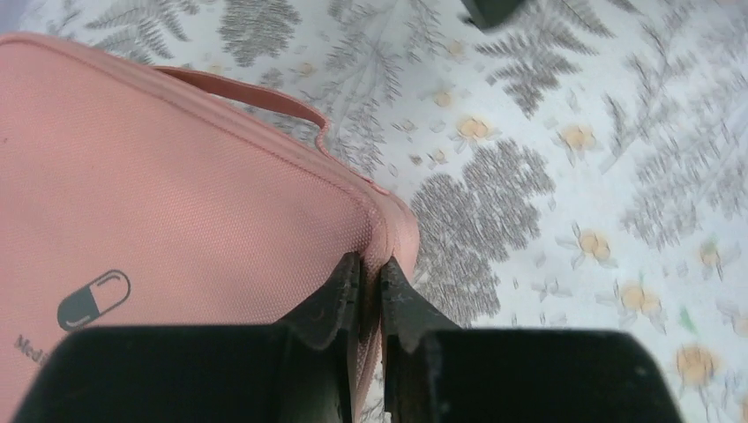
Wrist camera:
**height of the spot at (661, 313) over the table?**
0.0 centimetres

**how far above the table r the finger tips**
8.9 centimetres

